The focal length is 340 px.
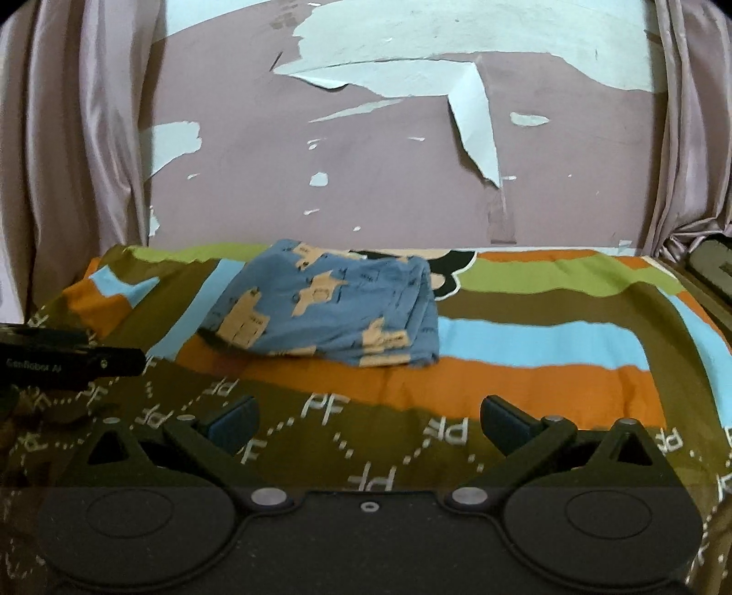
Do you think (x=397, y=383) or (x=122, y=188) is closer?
(x=397, y=383)

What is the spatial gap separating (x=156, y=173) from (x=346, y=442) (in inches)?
21.98

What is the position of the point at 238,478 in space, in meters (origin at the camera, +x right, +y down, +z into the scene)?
(-0.026, 0.033, 0.059)

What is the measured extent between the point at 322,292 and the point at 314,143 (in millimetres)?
263

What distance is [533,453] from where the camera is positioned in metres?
0.069

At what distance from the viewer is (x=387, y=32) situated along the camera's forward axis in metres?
0.369

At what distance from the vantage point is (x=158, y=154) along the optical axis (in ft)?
1.518

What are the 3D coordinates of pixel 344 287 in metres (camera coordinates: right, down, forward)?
(-0.027, -0.029, 0.353)

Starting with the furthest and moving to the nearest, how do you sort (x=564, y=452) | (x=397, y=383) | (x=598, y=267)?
(x=598, y=267) → (x=397, y=383) → (x=564, y=452)

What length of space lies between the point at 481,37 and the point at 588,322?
16.86 inches

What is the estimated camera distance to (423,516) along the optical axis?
1.89 inches

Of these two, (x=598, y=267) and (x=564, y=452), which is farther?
(x=598, y=267)

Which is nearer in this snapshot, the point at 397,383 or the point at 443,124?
the point at 397,383

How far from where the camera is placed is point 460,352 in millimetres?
307

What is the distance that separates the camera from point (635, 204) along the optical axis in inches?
18.32

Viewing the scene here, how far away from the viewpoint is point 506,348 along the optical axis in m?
0.306

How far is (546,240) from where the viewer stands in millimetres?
517

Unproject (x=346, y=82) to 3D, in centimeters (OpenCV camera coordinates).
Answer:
(-3.5, -33.8, 41.3)

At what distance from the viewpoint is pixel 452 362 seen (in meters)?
0.297

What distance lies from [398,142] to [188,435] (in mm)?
486

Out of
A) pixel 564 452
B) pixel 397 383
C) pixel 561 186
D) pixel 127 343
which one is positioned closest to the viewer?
pixel 564 452

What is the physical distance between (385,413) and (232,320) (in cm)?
17.1

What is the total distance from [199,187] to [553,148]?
1.920ft
